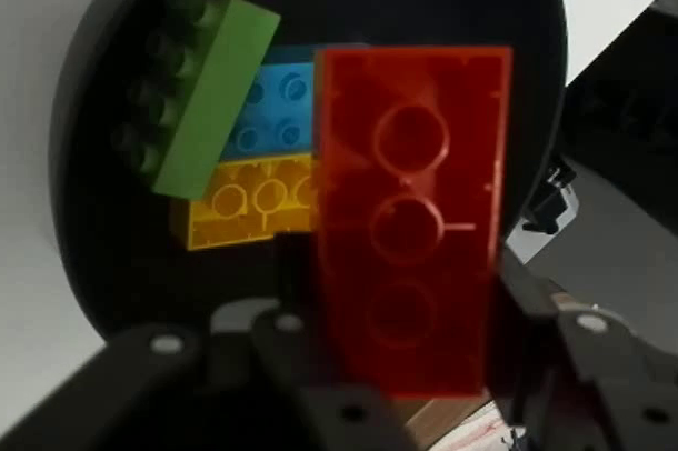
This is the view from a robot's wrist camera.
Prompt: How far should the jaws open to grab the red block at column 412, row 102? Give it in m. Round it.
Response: 0.03m

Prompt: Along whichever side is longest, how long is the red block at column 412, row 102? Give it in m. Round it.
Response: 0.06m

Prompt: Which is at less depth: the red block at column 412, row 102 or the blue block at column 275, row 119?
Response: The red block

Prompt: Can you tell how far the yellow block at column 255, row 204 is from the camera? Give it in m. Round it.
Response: 0.27m

